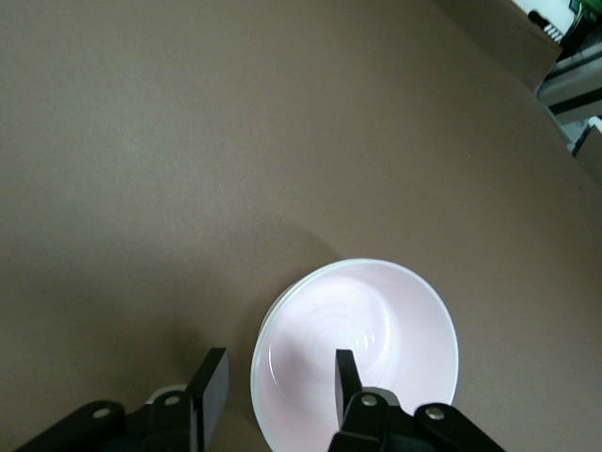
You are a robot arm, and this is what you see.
pixel (190, 372) distance from lens:
0.212 m
the pink bowl @ (376, 330) ↔ pixel (190, 372) distance:
0.118 m
dist pixel (265, 355) to pixel (118, 109):
0.162 m
Euclidean pixel (9, 245)–pixel (497, 131):
0.330 m
deeper of pixel (574, 314) and pixel (118, 109):
pixel (574, 314)
